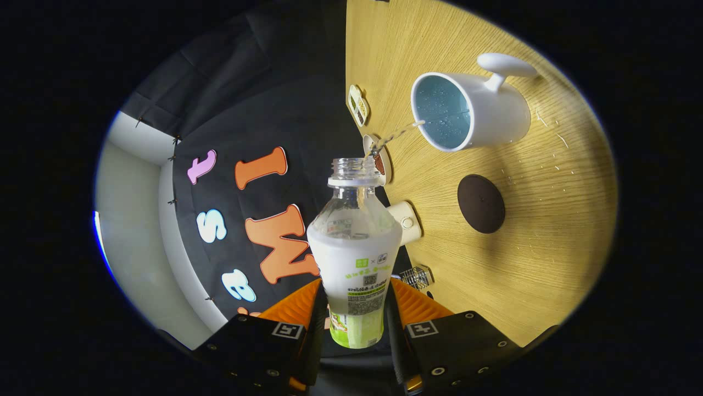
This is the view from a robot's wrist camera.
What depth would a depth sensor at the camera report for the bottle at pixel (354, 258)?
9.1 centimeters.
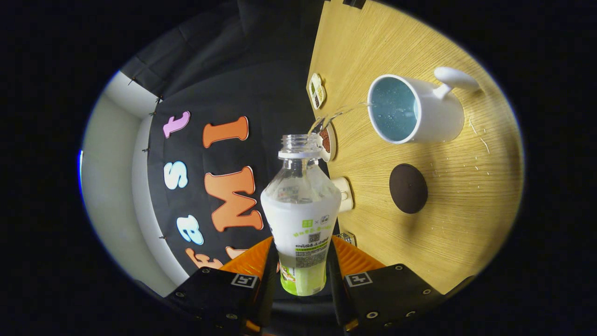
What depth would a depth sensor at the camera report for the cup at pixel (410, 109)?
15.3 centimeters.
